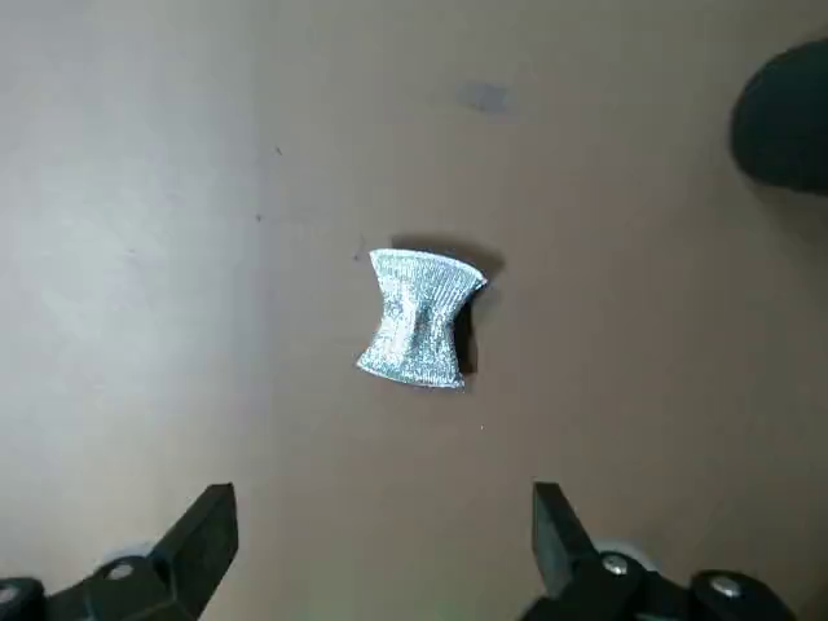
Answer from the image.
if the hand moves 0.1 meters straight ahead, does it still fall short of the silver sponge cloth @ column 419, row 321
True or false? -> True.
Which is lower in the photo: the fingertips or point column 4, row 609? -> Point column 4, row 609.
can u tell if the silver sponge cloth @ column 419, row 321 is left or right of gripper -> Right.
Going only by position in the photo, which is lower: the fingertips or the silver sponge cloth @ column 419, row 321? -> The fingertips.
